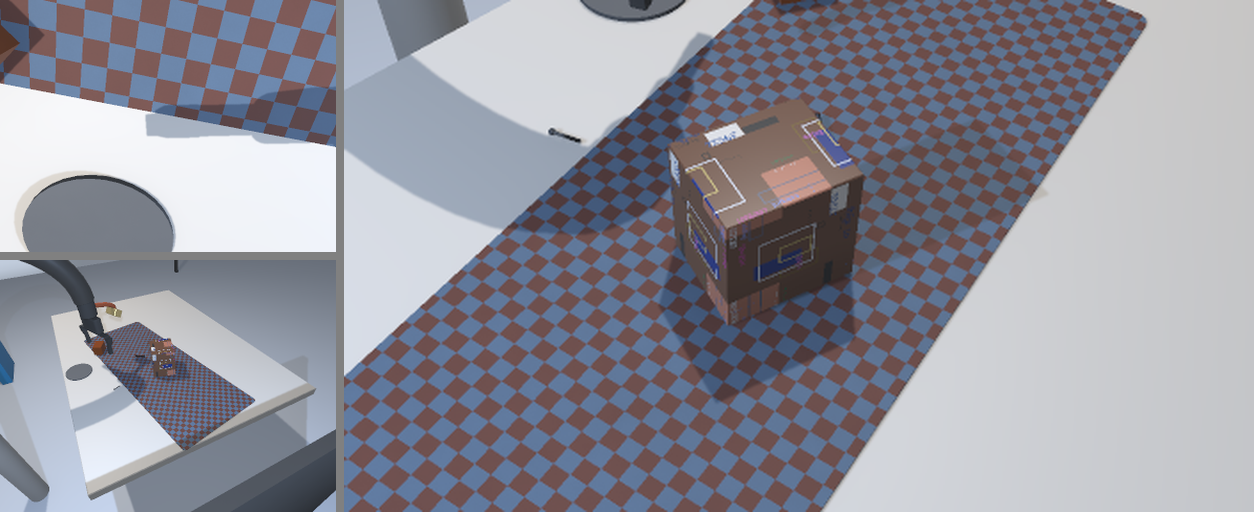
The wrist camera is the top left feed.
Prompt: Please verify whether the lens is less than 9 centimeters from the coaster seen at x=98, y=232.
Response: No.

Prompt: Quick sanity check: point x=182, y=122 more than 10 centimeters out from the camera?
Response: Yes.

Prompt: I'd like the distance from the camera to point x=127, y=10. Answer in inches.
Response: Maybe 6.4 inches.

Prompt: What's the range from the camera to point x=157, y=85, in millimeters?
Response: Close to 176 millimeters.

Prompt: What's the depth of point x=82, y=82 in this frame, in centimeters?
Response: About 17.7 centimeters from the camera.

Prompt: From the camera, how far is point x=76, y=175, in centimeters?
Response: Around 20.2 centimeters.

